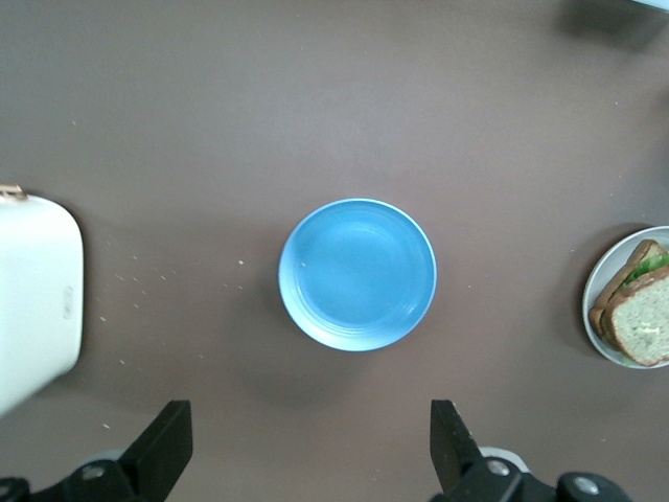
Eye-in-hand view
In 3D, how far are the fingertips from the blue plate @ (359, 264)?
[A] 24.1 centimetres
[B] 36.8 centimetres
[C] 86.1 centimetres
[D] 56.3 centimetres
B
